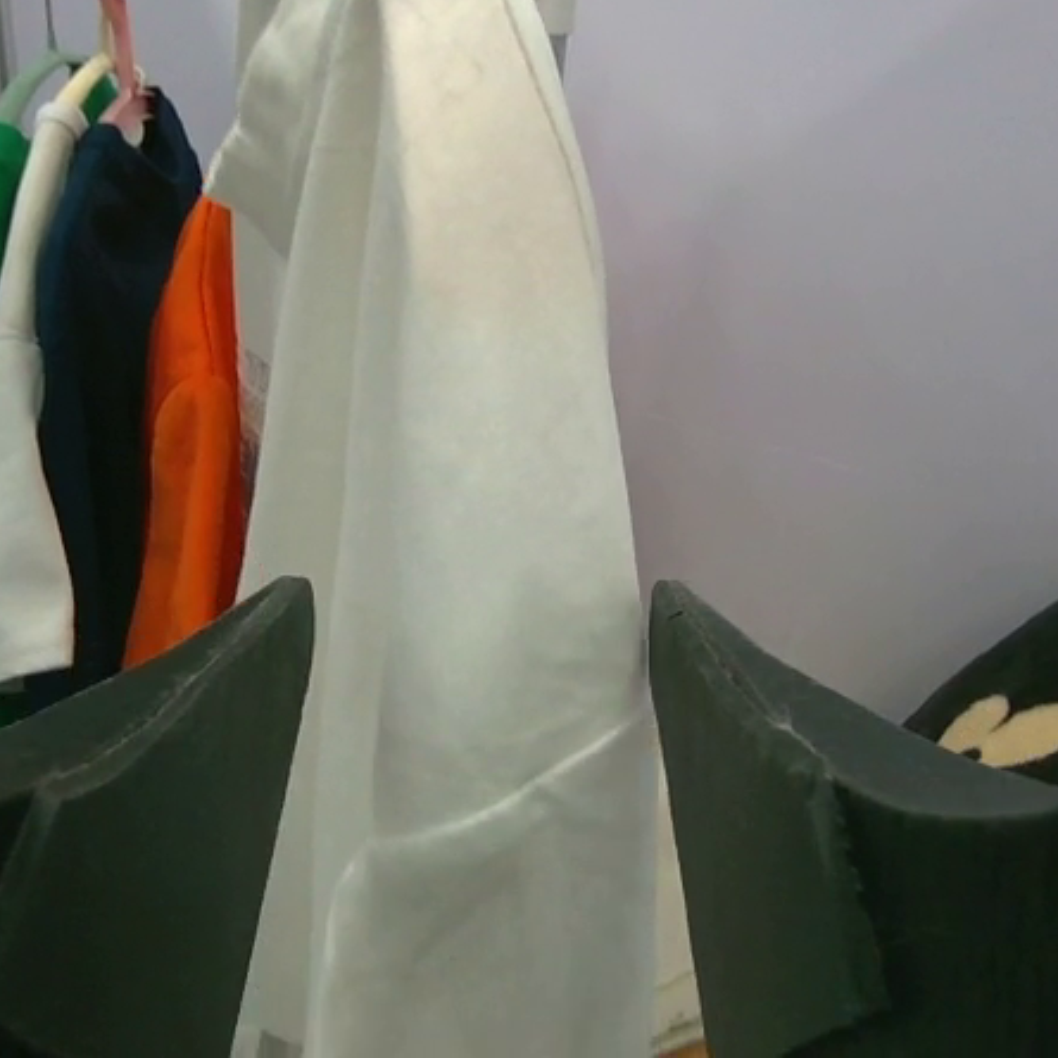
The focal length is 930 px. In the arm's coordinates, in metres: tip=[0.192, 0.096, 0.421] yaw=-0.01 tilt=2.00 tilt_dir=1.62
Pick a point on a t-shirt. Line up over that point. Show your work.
T-shirt: at (455, 464)
Spot straight below the gripper: (478, 603)
Error right in the image ≈ -0.006 m
Error up in the image ≈ -0.001 m
Image right, in the arm's axes = (cos(yaw), sin(yaw)) = (cos(-0.01), sin(-0.01)) = (1.000, -0.010)
Image up, in the arm's axes = (-sin(yaw), cos(yaw)) = (0.010, 1.000)
Move = error right · image right + error up · image up = -0.006 · (1.000, -0.010) + (-0.001) · (0.010, 1.000) = (-0.006, -0.001) m
New position = tip + move = (0.192, 0.096) + (-0.006, -0.001) = (0.186, 0.095) m
Length of the move = √((-0.006)² + (-0.001)²) = 0.006 m
Lined up before moving (within 0.02 m)? 0.006 < 0.02, so yes
